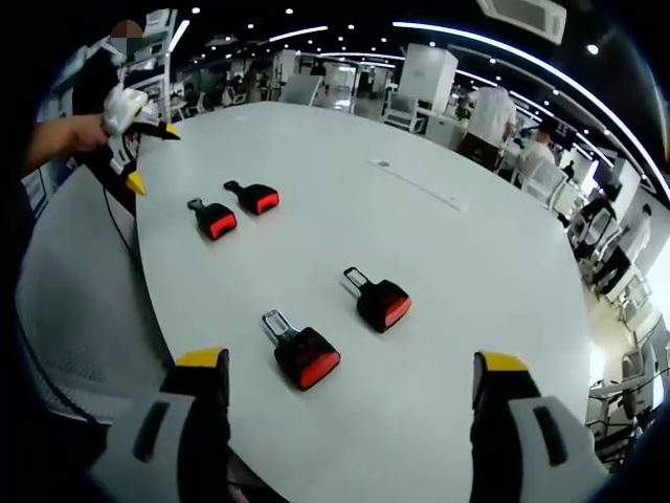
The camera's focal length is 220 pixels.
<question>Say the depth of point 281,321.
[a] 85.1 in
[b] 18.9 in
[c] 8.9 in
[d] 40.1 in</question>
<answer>[c] 8.9 in</answer>
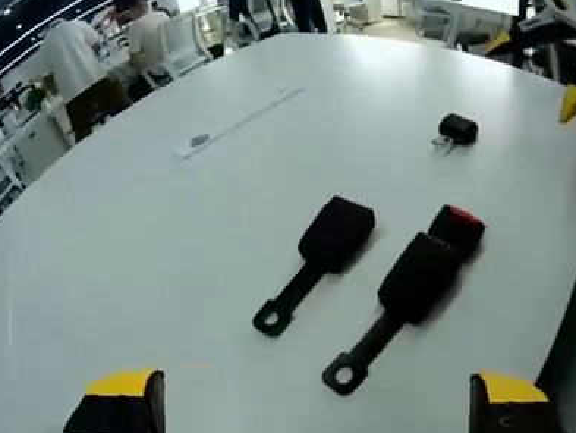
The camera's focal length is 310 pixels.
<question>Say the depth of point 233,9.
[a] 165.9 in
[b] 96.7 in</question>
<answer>[b] 96.7 in</answer>
